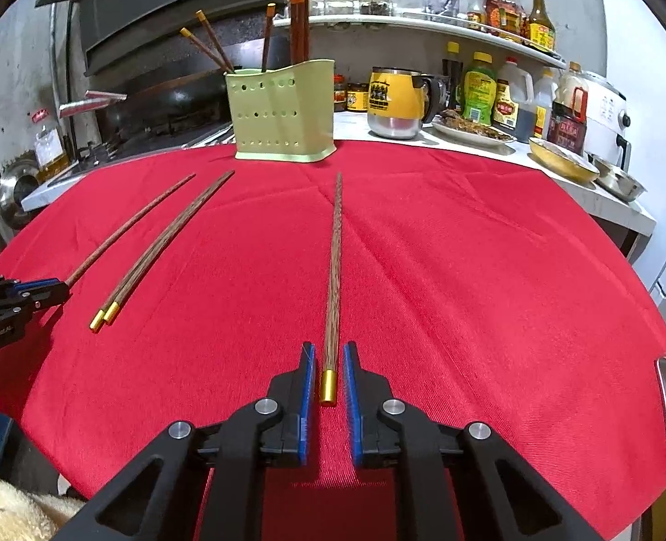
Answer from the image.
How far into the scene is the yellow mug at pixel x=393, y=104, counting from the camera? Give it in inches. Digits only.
16.1
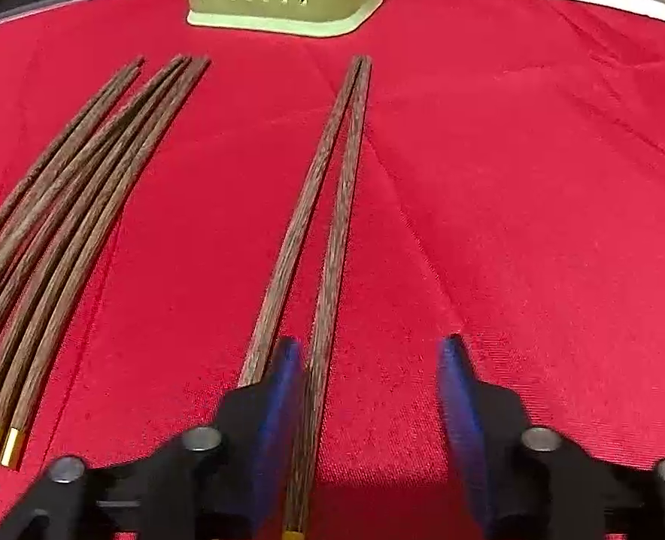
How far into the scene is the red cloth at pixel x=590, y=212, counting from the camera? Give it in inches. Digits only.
6.9
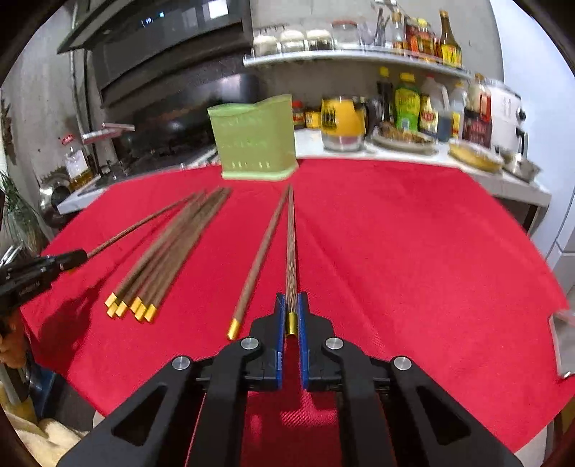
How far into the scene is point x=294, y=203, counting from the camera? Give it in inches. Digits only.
11.6
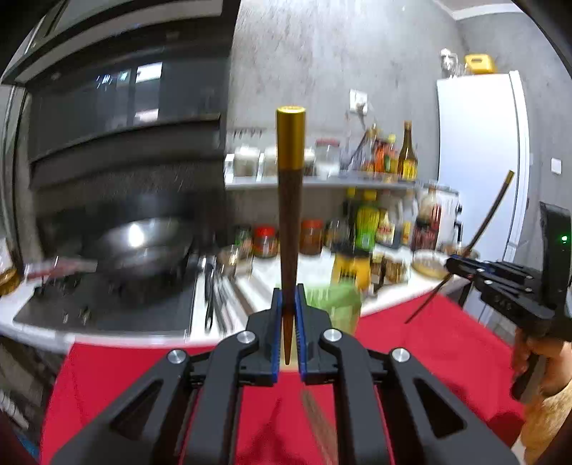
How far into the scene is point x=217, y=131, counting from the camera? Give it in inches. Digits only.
24.8
